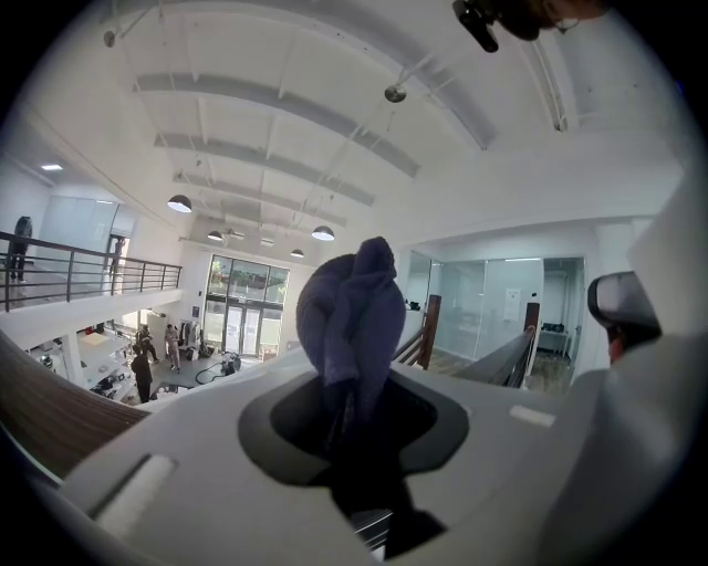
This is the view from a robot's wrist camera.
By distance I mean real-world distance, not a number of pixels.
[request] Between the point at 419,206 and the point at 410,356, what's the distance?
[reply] roughly 2.0 metres
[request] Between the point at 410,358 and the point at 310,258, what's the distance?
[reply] roughly 4.7 metres
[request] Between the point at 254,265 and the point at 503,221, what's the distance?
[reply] roughly 5.9 metres
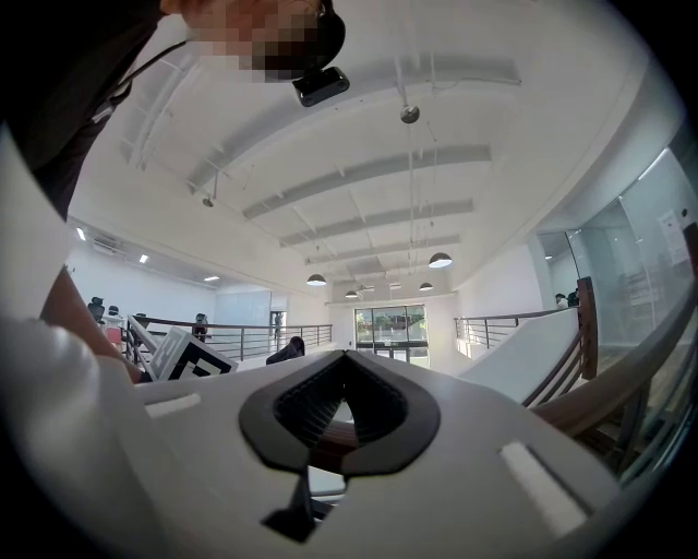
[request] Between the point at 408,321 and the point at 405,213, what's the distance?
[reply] roughly 3.9 metres
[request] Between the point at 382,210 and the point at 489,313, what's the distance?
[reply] roughly 2.9 metres
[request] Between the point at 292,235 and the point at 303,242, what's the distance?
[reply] roughly 0.4 metres
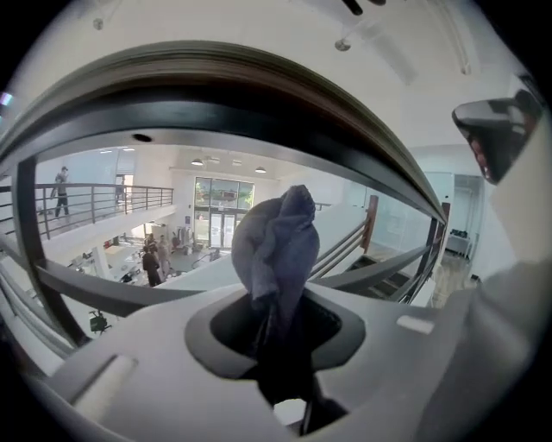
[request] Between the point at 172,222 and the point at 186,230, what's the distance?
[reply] roughly 0.7 metres
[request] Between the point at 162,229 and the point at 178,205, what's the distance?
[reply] roughly 1.3 metres
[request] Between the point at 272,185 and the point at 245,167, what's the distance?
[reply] roughly 1.5 metres
